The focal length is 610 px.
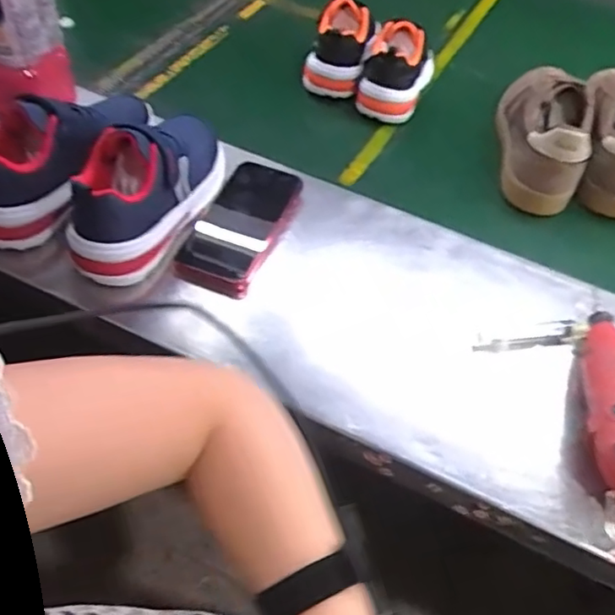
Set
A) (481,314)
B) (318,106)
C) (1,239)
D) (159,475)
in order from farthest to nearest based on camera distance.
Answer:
(318,106), (481,314), (1,239), (159,475)

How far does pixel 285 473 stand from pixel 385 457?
140 millimetres

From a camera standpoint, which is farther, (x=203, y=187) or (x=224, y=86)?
(x=224, y=86)

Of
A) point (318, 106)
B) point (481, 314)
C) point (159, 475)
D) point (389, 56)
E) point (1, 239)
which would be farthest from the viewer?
point (318, 106)

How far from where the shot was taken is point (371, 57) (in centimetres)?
78.1

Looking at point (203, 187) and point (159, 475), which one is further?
point (203, 187)

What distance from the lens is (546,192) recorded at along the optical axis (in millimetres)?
691

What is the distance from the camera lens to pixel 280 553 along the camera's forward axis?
0.372m

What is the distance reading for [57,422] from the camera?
0.308 metres

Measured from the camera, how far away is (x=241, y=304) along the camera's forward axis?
2.314 ft

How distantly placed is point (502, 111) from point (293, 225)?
1.226 ft

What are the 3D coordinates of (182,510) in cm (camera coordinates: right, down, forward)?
(-23.4, 38.2, 114.0)

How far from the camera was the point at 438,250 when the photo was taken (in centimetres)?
62.3

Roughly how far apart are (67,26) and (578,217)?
725 millimetres

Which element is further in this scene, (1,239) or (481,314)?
(481,314)

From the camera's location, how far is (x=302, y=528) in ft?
1.229

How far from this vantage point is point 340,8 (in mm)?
784

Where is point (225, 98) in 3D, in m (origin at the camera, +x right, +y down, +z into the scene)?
(-0.112, -0.286, 0.829)

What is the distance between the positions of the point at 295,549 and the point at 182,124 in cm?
43.7

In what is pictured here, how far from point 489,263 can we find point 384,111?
280mm

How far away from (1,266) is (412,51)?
21.44 inches

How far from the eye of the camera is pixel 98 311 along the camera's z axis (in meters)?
0.577

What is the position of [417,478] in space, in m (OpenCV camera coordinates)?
(0.089, 0.138, 0.490)
